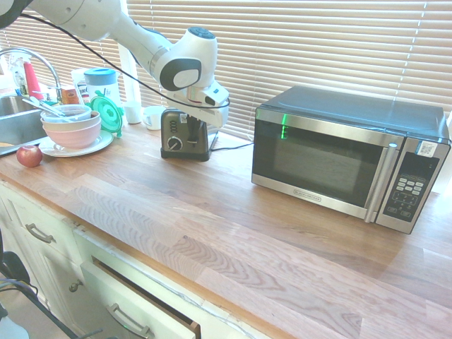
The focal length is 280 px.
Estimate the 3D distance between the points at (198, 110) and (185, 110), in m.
0.048
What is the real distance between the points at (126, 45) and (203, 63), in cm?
18.2
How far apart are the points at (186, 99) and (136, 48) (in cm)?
19.3
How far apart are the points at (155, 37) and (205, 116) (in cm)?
24.4
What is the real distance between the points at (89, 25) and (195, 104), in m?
0.381
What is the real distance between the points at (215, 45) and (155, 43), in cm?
14.3
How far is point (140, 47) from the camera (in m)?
0.670
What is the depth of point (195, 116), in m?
0.835
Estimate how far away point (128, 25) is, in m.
0.615
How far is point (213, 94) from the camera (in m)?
0.749
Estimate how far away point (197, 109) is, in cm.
81.5
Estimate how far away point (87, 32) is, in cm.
46.7
